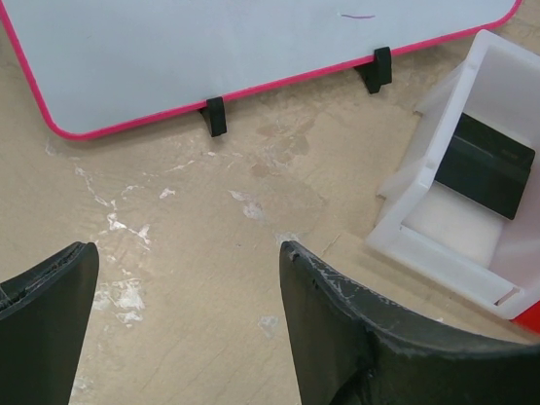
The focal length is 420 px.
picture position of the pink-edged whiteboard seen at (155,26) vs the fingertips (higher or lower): higher
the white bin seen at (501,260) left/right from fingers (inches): 10 to the right
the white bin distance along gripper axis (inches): 4
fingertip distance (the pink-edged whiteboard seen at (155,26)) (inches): 9
